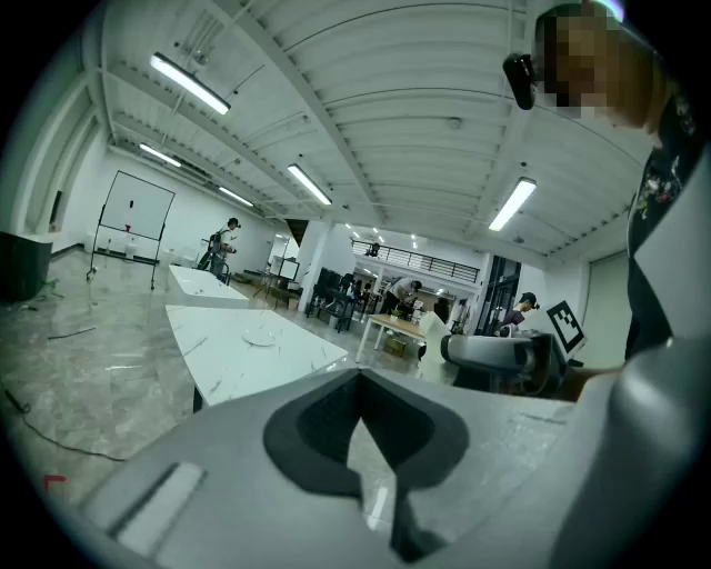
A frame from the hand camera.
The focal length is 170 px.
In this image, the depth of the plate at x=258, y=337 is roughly 70 centimetres.
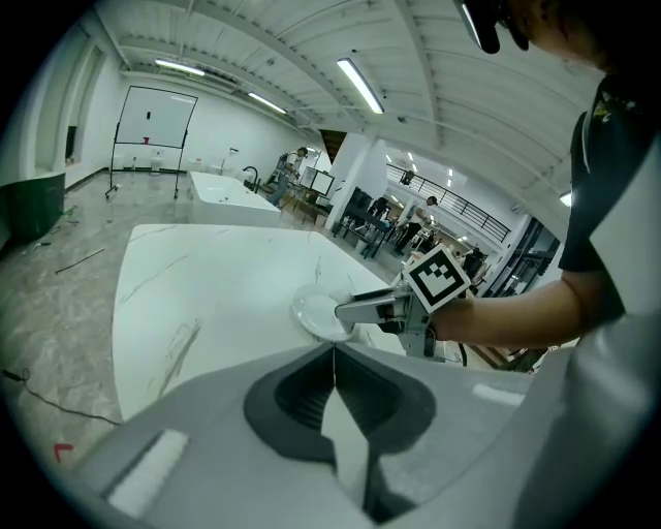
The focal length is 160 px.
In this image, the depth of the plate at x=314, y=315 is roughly 30 centimetres.
